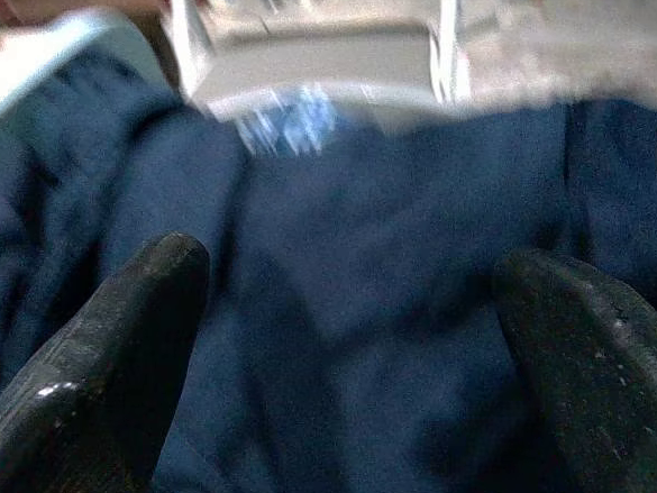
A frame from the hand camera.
How far does the spot at pixel (548, 259) lie from the point of view of this shot?
8.7 centimetres

How far from the spot at pixel (607, 347) is the spot at pixel (636, 482)?
1.8 centimetres

Of the spot at pixel (178, 32) and the spot at pixel (636, 482), which is a longer way from the camera?
the spot at pixel (178, 32)

Is the spot at pixel (607, 347) nearer to the camera than the spot at pixel (545, 78), or the other way round?
the spot at pixel (607, 347)

What's the spatial distance between the spot at pixel (178, 32) and the spot at pixel (421, 358)?
72.9 centimetres

Tell me the distance from the viewpoint to the spot at pixel (421, 358).
11.1 centimetres

Tell me how far into the scene the spot at pixel (8, 85) sits, measured from the camera.
23.7 centimetres

need distance the spot at pixel (548, 259) to the spot at pixel (545, 78)
123.6 centimetres

